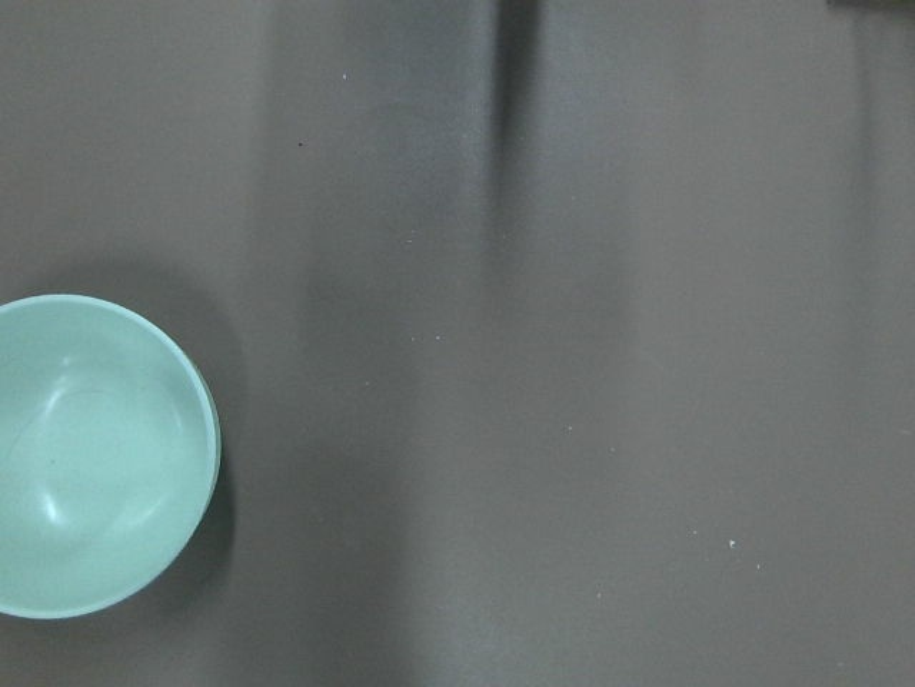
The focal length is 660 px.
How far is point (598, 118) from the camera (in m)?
0.353
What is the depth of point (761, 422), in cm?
34.1
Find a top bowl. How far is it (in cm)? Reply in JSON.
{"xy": [109, 425], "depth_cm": 32.8}
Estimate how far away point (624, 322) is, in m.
0.344
